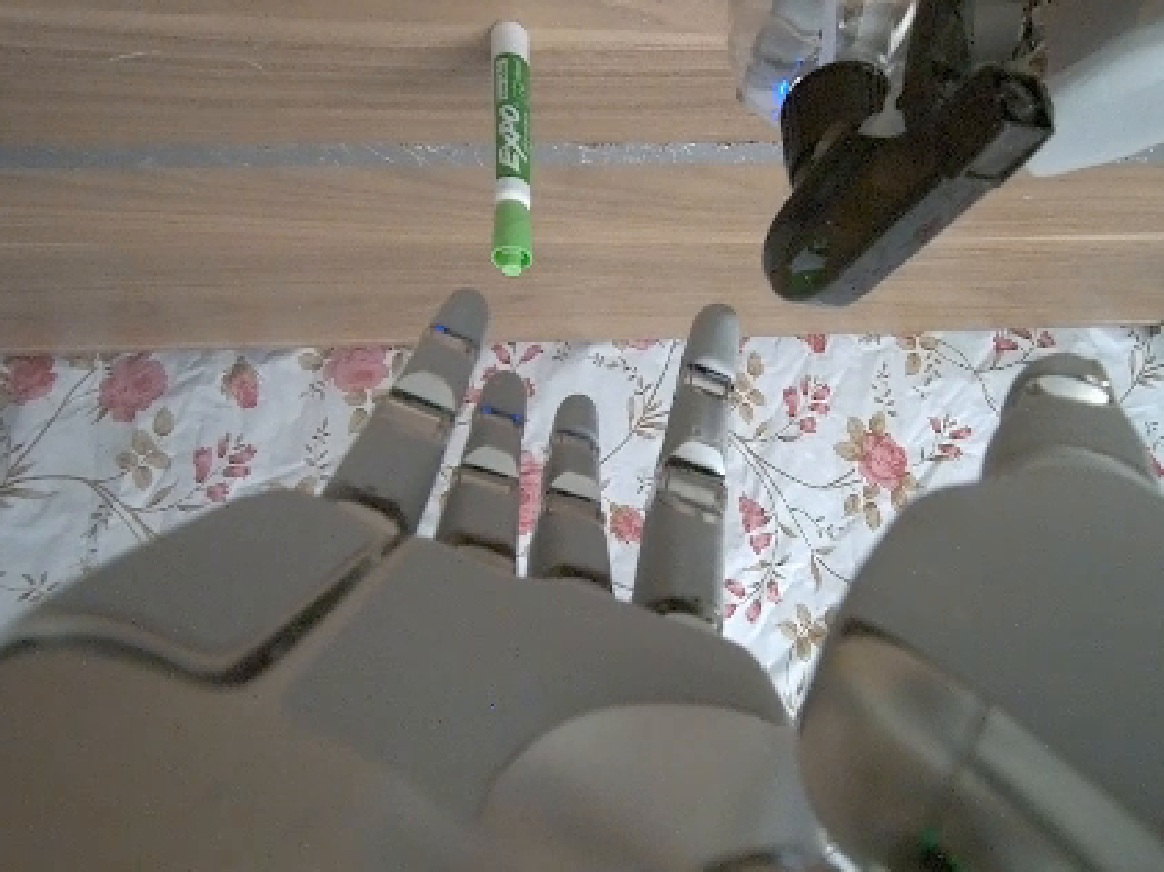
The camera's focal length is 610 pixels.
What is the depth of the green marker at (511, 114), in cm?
29.4
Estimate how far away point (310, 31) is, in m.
0.292
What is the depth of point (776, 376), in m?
0.657
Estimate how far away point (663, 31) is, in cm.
30.8
